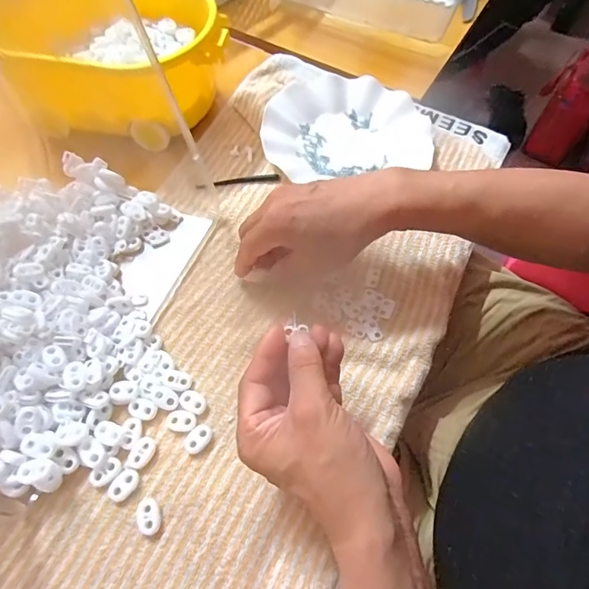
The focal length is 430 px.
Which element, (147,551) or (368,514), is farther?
(147,551)

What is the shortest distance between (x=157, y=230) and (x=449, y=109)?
1120 mm

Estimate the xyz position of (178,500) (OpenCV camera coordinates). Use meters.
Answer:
(-0.083, 0.148, 0.311)

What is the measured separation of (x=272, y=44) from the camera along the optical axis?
57.9 cm

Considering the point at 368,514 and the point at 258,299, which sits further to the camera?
the point at 258,299

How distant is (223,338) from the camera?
1.213 feet

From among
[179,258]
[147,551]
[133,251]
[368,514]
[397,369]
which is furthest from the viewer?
[179,258]

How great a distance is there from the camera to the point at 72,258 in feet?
1.255

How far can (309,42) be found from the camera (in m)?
0.582

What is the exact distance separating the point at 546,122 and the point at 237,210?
41.08 inches

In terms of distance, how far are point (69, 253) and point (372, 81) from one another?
15.24 inches

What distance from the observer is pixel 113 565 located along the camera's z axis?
11.50 inches

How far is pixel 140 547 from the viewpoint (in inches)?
11.71

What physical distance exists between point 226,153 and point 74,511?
35.9 cm

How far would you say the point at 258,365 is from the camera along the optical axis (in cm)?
28.5

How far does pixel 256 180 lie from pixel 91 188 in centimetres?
15.9

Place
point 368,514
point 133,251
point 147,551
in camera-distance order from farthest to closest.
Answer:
point 133,251, point 147,551, point 368,514

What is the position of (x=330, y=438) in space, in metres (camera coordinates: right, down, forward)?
(0.020, 0.081, 0.241)

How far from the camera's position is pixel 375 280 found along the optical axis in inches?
15.54

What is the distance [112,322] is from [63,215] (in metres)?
0.111

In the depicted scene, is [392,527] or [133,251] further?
[133,251]

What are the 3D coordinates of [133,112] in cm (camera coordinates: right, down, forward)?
(-16.1, -18.2, 42.8)

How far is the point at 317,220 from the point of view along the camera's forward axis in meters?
0.317
